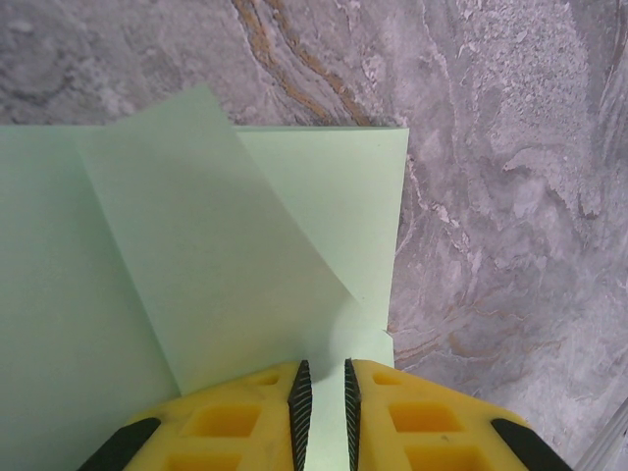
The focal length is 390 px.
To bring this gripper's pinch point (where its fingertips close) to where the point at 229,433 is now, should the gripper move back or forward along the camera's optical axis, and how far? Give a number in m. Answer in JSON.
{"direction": "back", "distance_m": 0.023}

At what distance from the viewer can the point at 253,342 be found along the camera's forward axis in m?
0.079

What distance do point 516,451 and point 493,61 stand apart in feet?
0.327

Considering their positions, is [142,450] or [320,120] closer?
[142,450]

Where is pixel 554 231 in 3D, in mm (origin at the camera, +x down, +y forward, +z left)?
(-2, 173, -107)

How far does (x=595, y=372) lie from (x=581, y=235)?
0.183 metres

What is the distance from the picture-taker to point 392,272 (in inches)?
4.15

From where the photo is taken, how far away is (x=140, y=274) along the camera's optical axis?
62 millimetres

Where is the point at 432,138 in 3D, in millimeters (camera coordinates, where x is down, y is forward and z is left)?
(-26, 101, -30)

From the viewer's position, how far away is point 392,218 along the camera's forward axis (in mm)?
97

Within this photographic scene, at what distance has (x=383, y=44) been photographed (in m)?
0.082

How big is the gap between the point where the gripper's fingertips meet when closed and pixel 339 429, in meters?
0.024

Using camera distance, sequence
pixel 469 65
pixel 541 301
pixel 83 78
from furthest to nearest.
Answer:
1. pixel 541 301
2. pixel 469 65
3. pixel 83 78

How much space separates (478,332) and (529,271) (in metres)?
0.040

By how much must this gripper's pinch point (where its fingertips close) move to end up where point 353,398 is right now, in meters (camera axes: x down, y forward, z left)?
(-0.001, -0.014, -0.006)

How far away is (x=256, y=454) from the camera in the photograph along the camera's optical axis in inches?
2.11

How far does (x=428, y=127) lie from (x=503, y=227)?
2.46 inches

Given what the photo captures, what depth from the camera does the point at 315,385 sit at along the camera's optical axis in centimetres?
9.6

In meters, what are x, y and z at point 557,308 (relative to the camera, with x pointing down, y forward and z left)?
(0.039, 0.206, -0.129)

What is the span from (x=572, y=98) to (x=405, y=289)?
108 millimetres

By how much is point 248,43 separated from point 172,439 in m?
0.064

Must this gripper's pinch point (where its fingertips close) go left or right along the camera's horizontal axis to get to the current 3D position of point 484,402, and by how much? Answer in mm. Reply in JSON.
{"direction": "right", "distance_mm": 28}

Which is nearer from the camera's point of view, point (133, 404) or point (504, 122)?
point (133, 404)

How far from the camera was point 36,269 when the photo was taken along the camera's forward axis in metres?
0.054

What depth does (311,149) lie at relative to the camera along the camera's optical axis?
0.249 feet

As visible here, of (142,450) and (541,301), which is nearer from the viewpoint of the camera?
(142,450)

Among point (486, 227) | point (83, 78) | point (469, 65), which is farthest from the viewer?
point (486, 227)
